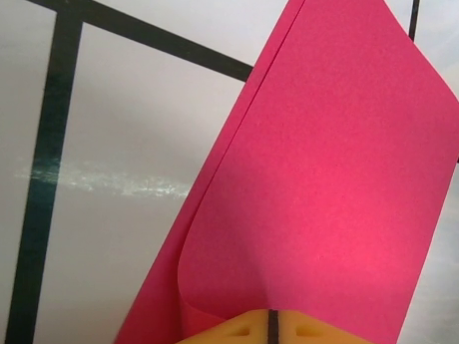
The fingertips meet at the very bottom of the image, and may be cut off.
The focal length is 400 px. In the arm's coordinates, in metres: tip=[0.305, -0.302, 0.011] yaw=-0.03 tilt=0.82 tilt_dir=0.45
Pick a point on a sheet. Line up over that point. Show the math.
Sheet: pixel (339, 173)
Spot straight below the gripper: (263, 324)
Gap right in the image ~ 0.027 m
Gap up in the image ~ 0.035 m
Image right, in the arm's axes = (cos(yaw), sin(yaw)) = (cos(-0.03), sin(-0.03)) = (1.000, -0.030)
Image up, in the arm's axes = (-sin(yaw), cos(yaw)) = (0.030, 1.000)
Move = gap right * image right + gap up * image up = 0.027 * (1.000, -0.030) + 0.035 * (0.030, 1.000) = (0.028, 0.034) m
Goal = tip + move = (0.305, -0.302) + (0.028, 0.034) = (0.333, -0.268) m
Distance to move = sqrt(0.028**2 + 0.034**2) = 0.044 m
Already lined up (within 0.02 m)? 0.044 >= 0.02, so no
